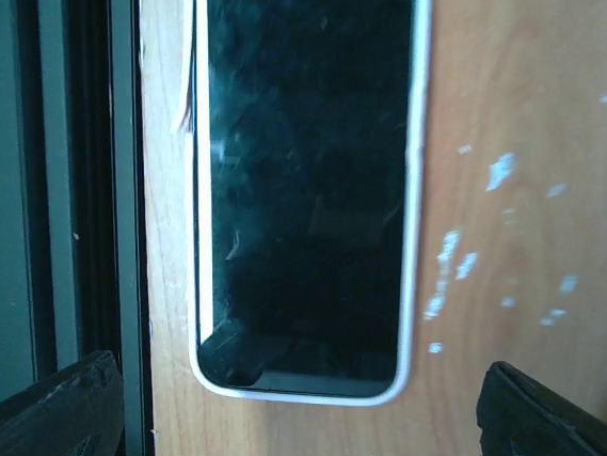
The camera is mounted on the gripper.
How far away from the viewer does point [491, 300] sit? 148 millimetres
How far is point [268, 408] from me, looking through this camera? 158 millimetres
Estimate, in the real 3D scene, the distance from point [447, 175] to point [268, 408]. 108 millimetres
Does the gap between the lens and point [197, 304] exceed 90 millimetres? yep
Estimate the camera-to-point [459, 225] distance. 146 millimetres
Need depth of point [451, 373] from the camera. 152 millimetres
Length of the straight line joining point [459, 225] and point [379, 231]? 31 millimetres
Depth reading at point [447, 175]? 145 millimetres
